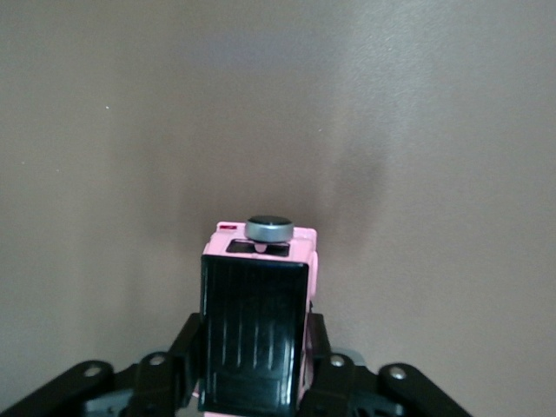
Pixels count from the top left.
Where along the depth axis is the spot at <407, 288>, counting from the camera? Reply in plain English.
Approximately 16.8 cm.

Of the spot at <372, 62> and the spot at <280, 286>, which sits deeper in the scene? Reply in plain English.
The spot at <372, 62> is more distant.

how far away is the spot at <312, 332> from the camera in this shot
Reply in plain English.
Roughly 13.8 cm from the viewpoint.

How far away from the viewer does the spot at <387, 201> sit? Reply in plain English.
Its depth is about 16.2 cm.

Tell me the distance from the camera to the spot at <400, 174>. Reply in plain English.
Approximately 16.0 cm.

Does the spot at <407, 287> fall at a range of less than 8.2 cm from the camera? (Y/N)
N

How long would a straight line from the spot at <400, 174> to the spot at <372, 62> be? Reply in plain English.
About 5.3 cm apart.

